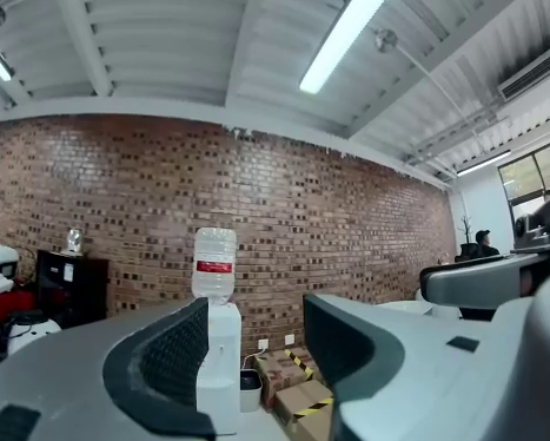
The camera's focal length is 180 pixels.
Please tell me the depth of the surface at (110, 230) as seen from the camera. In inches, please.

43.8 in from the camera.

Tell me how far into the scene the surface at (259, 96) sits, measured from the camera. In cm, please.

It's roughly 180.2 cm from the lens.

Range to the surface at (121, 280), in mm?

Somewhere near 1092 mm.

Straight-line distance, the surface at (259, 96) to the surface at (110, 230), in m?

About 2.072 m, straight-line.

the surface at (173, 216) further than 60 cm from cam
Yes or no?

yes

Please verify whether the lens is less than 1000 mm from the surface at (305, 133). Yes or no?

no

